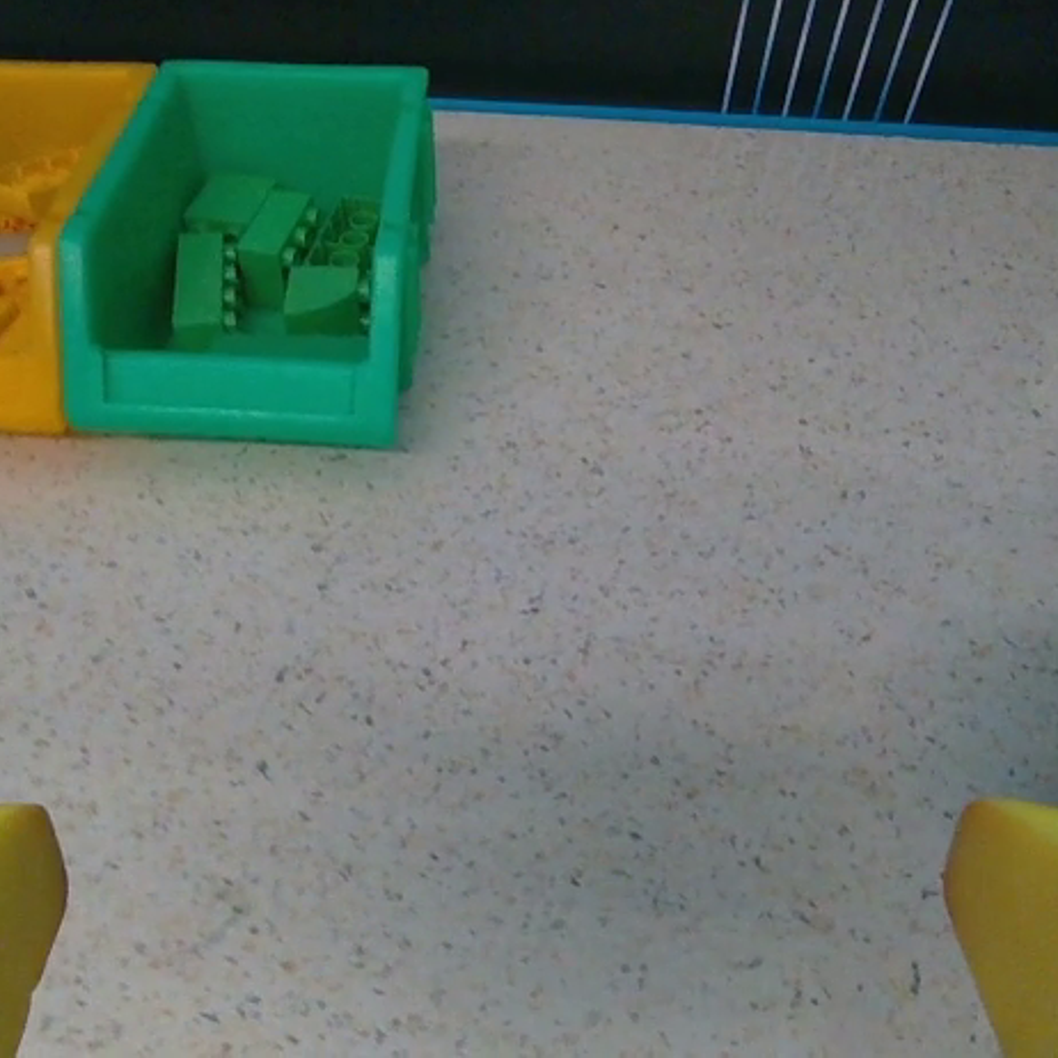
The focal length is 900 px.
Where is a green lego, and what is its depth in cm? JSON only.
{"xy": [202, 312], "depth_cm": 35.4}
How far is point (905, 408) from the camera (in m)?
0.37
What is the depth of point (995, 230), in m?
0.46
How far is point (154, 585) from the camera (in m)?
0.32
